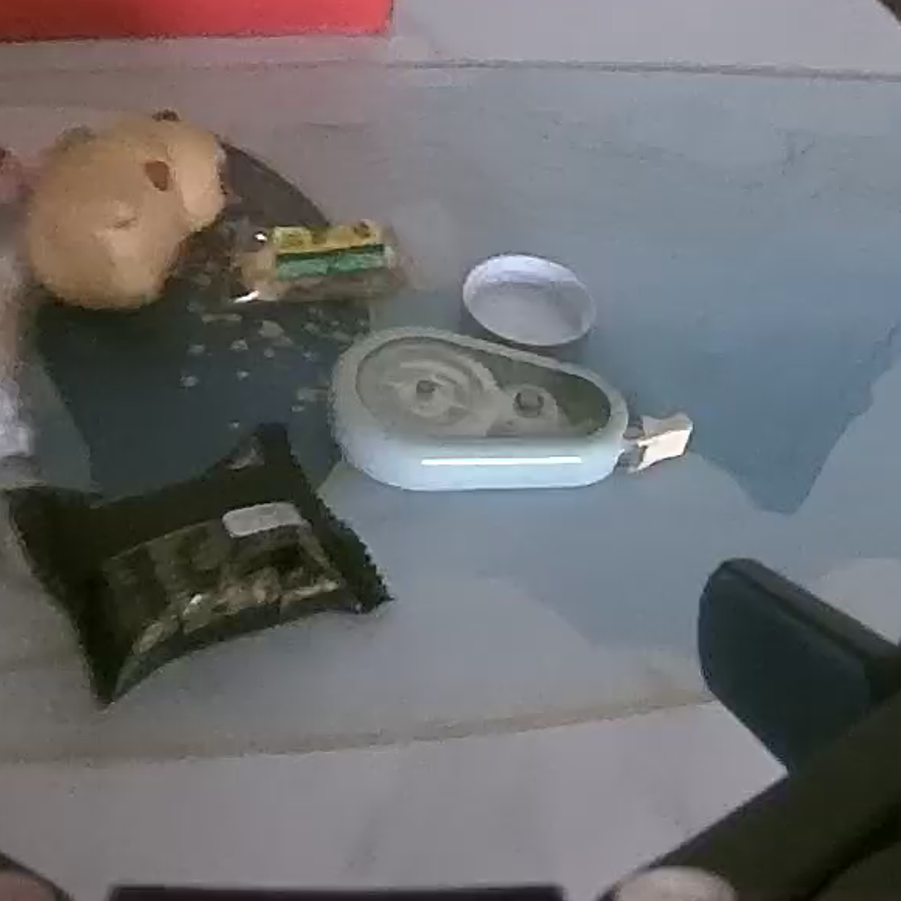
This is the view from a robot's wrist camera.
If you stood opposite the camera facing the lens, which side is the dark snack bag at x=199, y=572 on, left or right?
right
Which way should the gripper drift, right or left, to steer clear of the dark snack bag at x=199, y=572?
right
